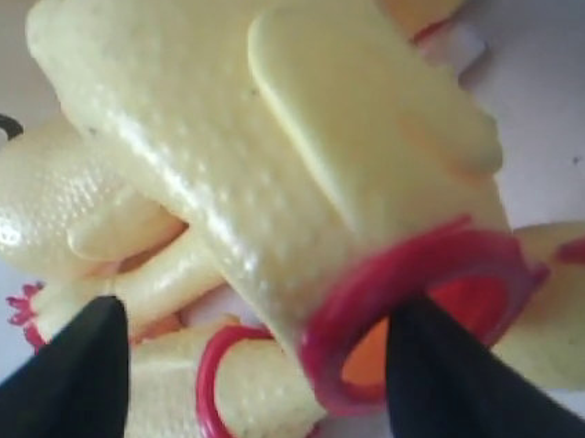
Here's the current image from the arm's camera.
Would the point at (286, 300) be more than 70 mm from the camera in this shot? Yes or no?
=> Yes
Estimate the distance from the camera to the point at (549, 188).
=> That's 203 mm.
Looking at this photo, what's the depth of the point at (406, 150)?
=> I'd estimate 112 mm.
